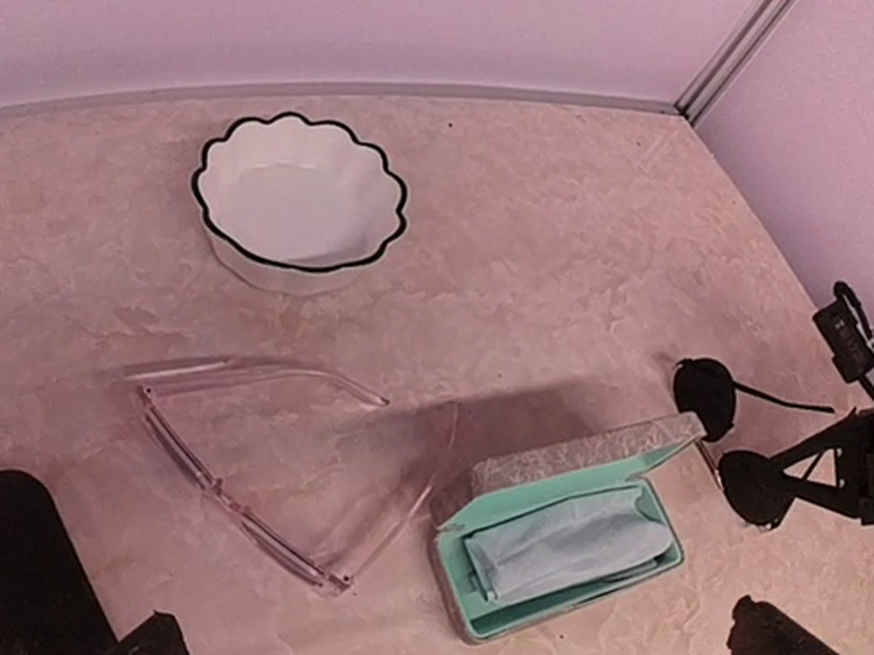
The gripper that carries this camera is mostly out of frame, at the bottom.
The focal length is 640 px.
Q1. Determine if the cloth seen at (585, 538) is positioned left of the end effector. Reply YES or NO.
A1. NO.

Q2. How far in front of the end effector tip, along its axis, is the white scalloped bowl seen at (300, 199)?
A2. 14.5 in.

Q3. How far laterally do the gripper fingers have to travel to be aligned with the white scalloped bowl?
A3. Left: 4.2 in.

Q4. depth of the cloth
A4. 14.0 in.

